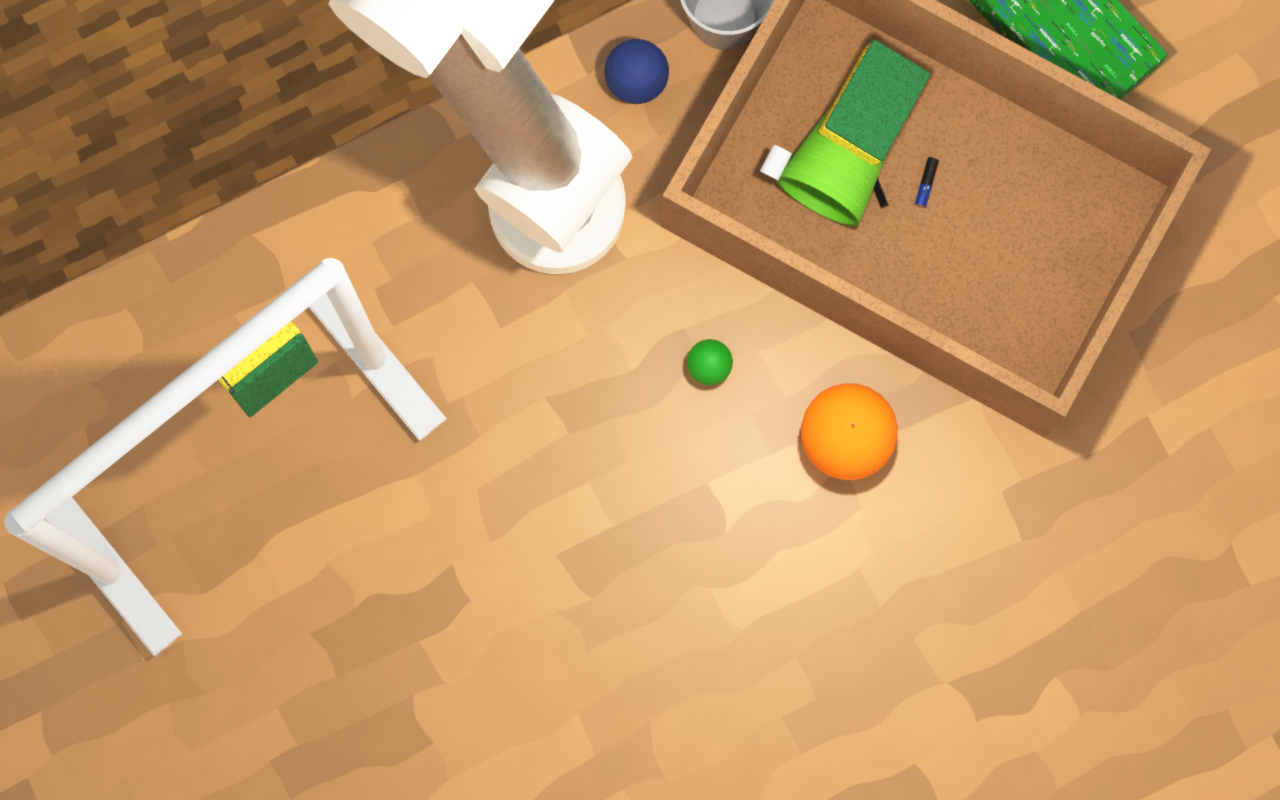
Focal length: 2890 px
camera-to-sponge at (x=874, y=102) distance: 2.44m
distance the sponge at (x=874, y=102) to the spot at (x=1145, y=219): 0.28m
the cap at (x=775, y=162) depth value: 2.47m
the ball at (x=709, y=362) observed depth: 2.47m
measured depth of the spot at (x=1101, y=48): 2.52m
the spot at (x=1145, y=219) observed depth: 2.53m
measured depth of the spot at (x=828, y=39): 2.55m
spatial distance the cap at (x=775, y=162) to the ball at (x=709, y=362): 0.18m
